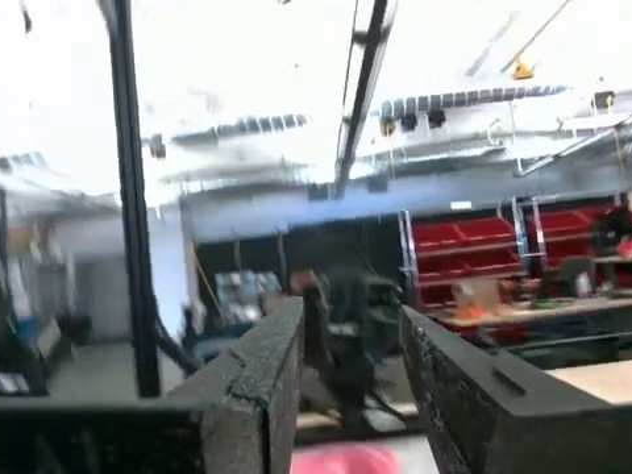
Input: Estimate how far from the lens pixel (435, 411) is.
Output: 8.2 centimeters
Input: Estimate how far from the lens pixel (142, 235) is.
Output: 76.0 centimeters
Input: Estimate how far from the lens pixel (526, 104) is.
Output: 426.2 centimeters
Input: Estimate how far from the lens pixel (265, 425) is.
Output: 6.1 centimeters
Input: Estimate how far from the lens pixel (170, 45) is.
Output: 298.1 centimeters
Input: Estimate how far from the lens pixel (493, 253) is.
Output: 385.4 centimeters
